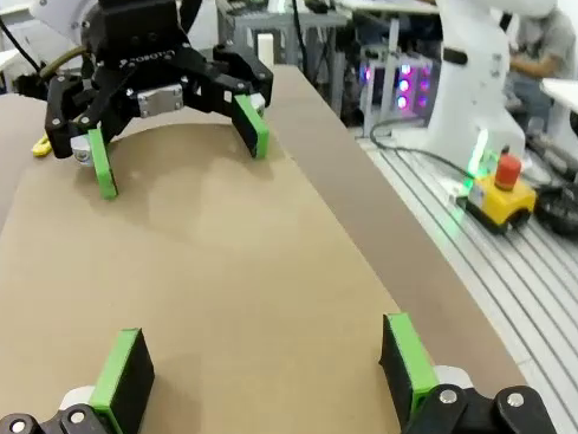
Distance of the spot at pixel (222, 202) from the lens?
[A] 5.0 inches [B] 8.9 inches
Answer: [B]
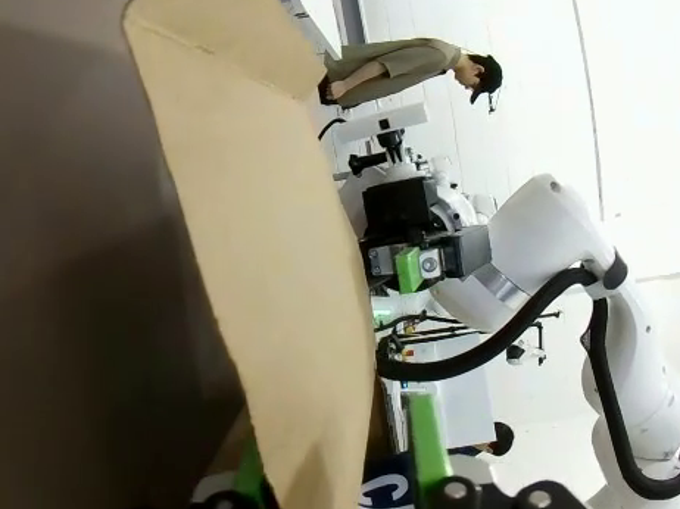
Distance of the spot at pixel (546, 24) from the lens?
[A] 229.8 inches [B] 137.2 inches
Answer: [B]
